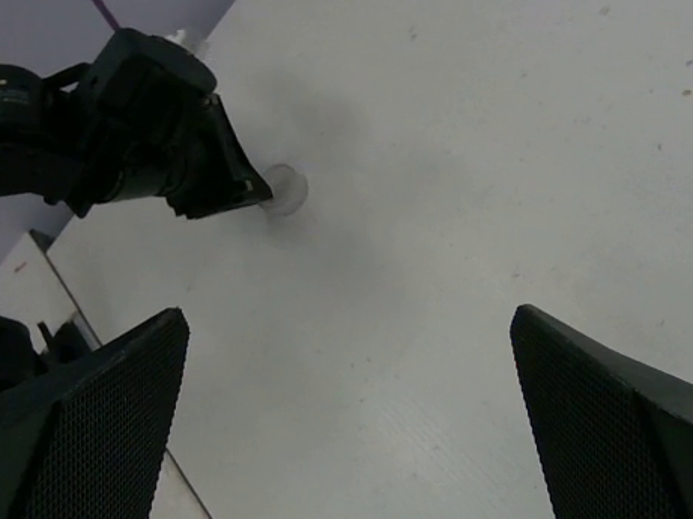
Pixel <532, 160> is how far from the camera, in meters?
0.465 meters
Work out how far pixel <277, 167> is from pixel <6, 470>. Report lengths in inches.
20.7 inches
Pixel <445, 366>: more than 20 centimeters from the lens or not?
Yes
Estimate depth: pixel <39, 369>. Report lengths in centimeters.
56.7 centimeters
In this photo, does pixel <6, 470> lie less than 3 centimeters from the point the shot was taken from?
No
